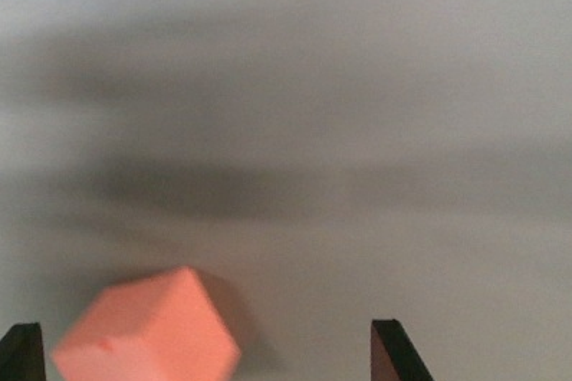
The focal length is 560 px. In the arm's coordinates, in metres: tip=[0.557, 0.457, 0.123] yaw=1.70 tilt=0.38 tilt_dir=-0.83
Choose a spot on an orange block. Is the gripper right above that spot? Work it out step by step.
Orange block: at (147, 361)
Where the gripper would land: (298, 168)
Gap right in the picture ≈ -0.049 m
Gap up in the picture ≈ -0.065 m
Picture right, in the arm's axes = (cos(yaw), sin(yaw)) = (cos(1.70), sin(1.70)) = (-0.129, 0.992)
Picture up, in the arm's axes = (-sin(yaw), cos(yaw)) = (-0.992, -0.129)
Move = gap right × picture right + gap up × picture up = -0.049 × (-0.129, 0.992) + (-0.065) × (-0.992, -0.129) = (0.071, -0.040) m
New position = tip + move = (0.557, 0.457) + (0.071, -0.040) = (0.628, 0.417) m
Distance to move = √(0.071² + (-0.040)²) = 0.081 m
Lined up (within 0.02 m)? 0.081 ≥ 0.02, so no
